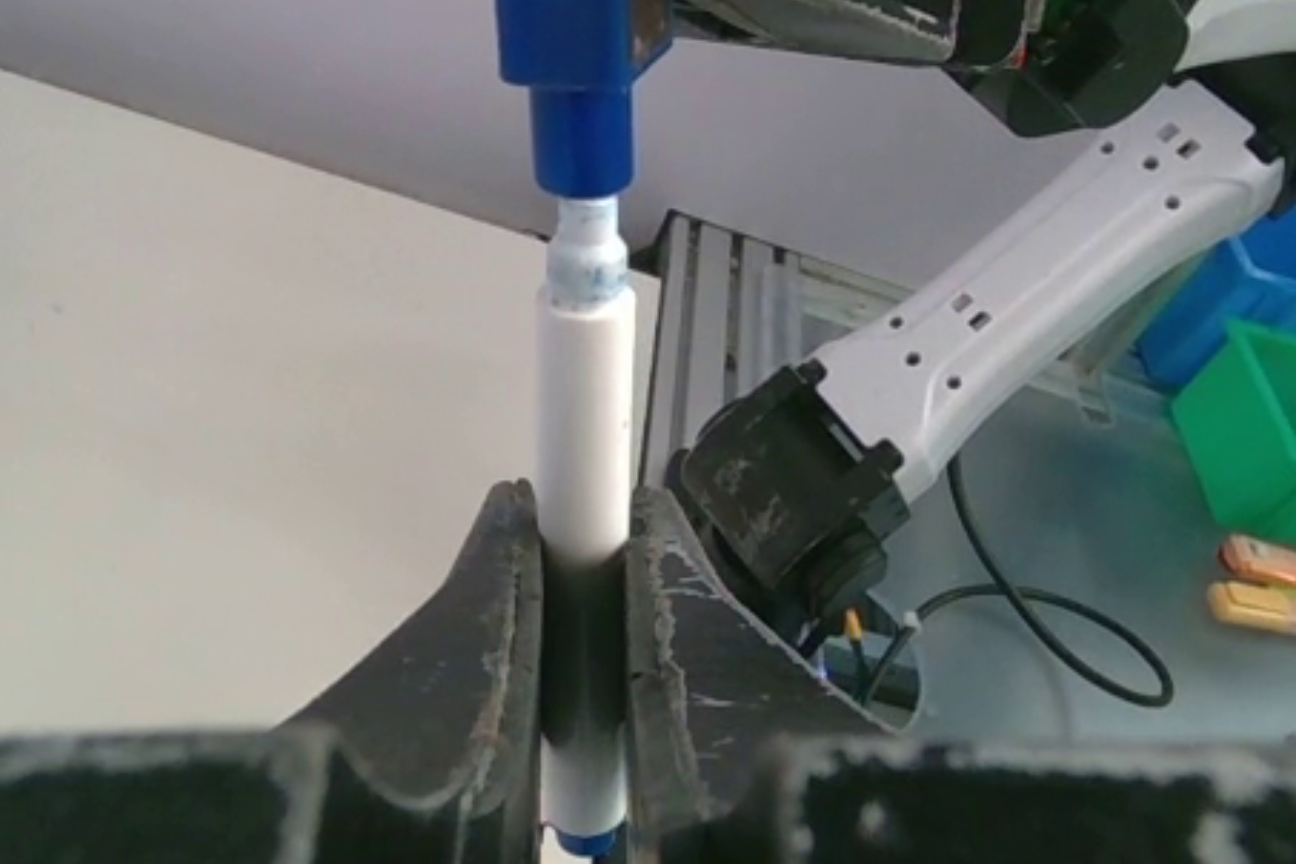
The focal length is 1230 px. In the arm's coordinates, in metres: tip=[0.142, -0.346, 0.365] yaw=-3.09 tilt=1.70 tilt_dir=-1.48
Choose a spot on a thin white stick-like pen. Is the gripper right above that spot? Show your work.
Thin white stick-like pen: at (582, 404)
Spot straight below the gripper: below the image
Offset right in the image ≈ -0.011 m
Offset up in the image ≈ -0.017 m (as if seen from straight overhead; perspective puts the point's pixel above the landing spot)
Image right, in the arm's axes = (cos(yaw), sin(yaw)) = (cos(-3.09), sin(-3.09)) = (-0.999, -0.052)
Image up, in the arm's axes = (-sin(yaw), cos(yaw)) = (0.052, -0.999)
Move = offset right · image right + offset up · image up = -0.011 · (-0.999, -0.052) + (-0.017) · (0.052, -0.999) = (0.010, 0.018) m
Target = tip + move = (0.142, -0.346) + (0.010, 0.018) = (0.152, -0.328) m
Distance to move = √(0.010² + 0.018²) = 0.021 m
Lined up (within 0.02 m)? 0.021 ≥ 0.02, so no
